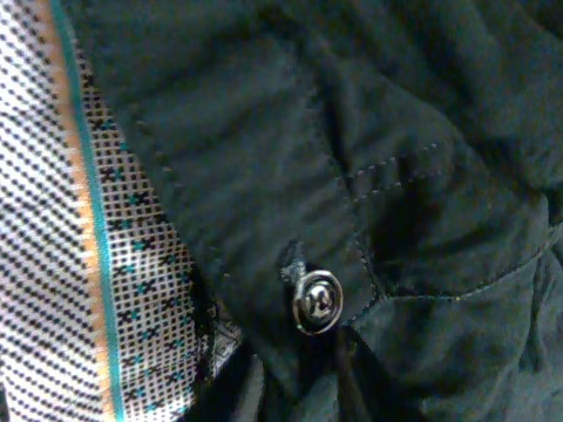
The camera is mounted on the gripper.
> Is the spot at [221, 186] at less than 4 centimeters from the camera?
No
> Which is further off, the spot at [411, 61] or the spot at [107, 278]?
The spot at [411, 61] lies farther out.
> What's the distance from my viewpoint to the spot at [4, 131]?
6.8 centimeters from the camera.
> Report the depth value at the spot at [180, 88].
I'd say 8.1 centimeters.
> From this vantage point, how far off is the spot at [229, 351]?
It's about 9.6 centimeters away.
